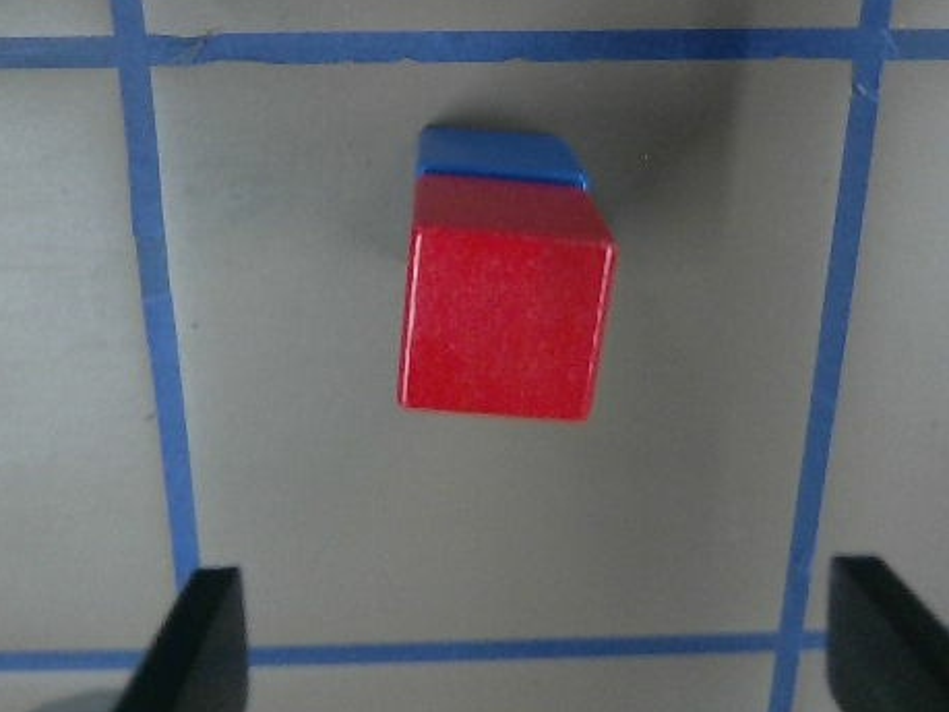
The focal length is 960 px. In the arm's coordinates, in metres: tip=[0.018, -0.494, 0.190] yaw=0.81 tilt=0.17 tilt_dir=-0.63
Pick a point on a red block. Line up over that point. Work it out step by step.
Red block: at (511, 261)
Going straight down, the gripper lands at: (501, 389)
Gap right in the image: about 0.002 m
Gap up in the image: about 0.033 m
Image right, in the arm's axes = (cos(yaw), sin(yaw)) = (cos(0.81), sin(0.81)) = (0.689, 0.724)
Image up, in the arm's axes = (-sin(yaw), cos(yaw)) = (-0.724, 0.689)
Move = gap right * image right + gap up * image up = 0.002 * (0.689, 0.724) + 0.033 * (-0.724, 0.689) = (-0.023, 0.024) m
Goal = tip + move = (0.018, -0.494) + (-0.023, 0.024) = (-0.005, -0.470) m
Length of the move = sqrt((-0.023)^2 + 0.024^2) = 0.033 m
Already lined up (within 0.02 m)? 0.033 >= 0.02, so no
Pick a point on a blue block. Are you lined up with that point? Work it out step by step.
Blue block: at (534, 158)
Going straight down, the gripper lands at: (501, 389)
Gap right in the image: about 0.013 m
Gap up in the image: about 0.047 m
Image right, in the arm's axes = (cos(yaw), sin(yaw)) = (cos(0.81), sin(0.81)) = (0.689, 0.724)
Image up, in the arm's axes = (-sin(yaw), cos(yaw)) = (-0.724, 0.689)
Move = gap right * image right + gap up * image up = 0.013 * (0.689, 0.724) + 0.047 * (-0.724, 0.689) = (-0.025, 0.042) m
Goal = tip + move = (0.018, -0.494) + (-0.025, 0.042) = (-0.007, -0.452) m
Length of the move = sqrt((-0.025)^2 + 0.042^2) = 0.049 m
Lined up (within 0.02 m)? 0.049 >= 0.02, so no
